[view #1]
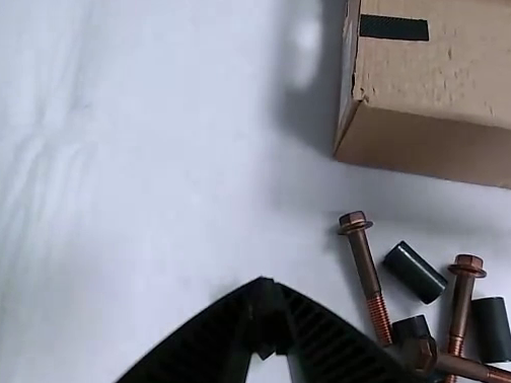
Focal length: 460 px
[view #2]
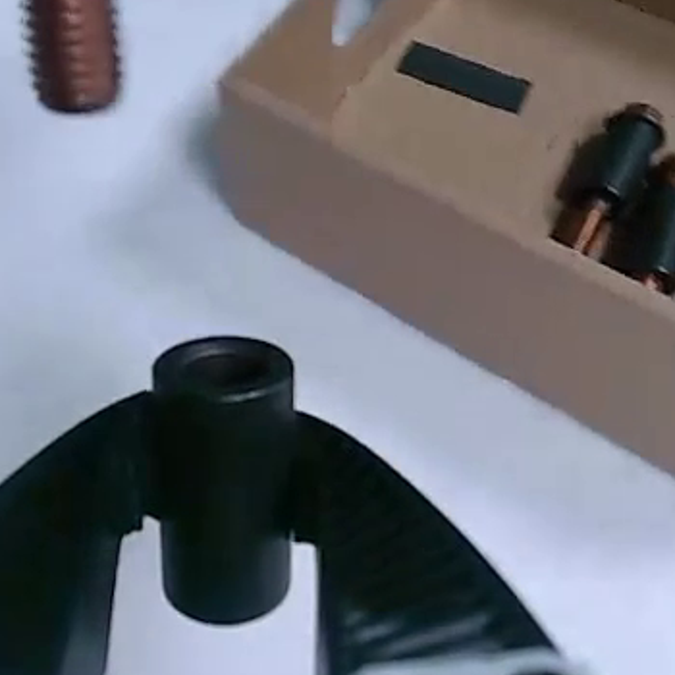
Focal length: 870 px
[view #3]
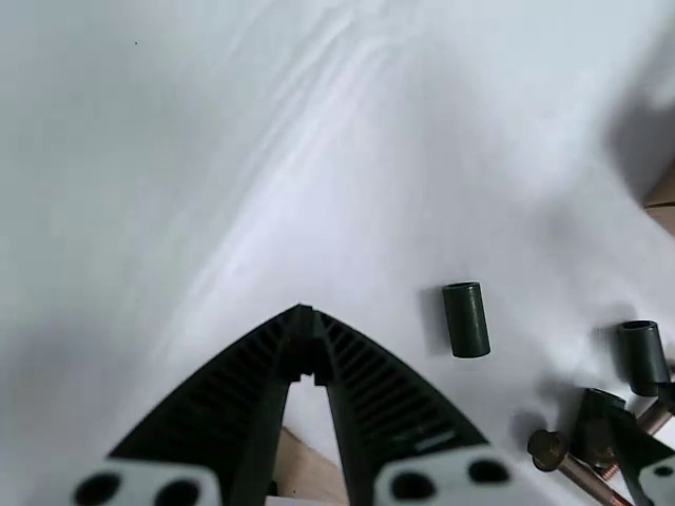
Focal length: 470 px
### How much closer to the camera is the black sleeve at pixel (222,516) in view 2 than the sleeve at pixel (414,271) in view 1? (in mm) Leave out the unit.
119

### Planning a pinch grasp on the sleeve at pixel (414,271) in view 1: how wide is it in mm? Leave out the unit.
18

